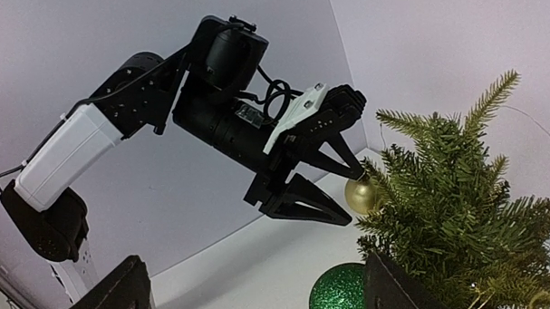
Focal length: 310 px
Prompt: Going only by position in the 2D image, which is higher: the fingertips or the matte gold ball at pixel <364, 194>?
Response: The matte gold ball at pixel <364, 194> is higher in the 2D image.

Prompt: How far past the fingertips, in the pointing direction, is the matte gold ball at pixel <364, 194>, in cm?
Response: Around 20.7 centimeters forward.

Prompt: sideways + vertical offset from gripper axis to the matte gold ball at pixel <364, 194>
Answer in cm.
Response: You'd move 12.9 centimeters to the right and 15.0 centimeters down.

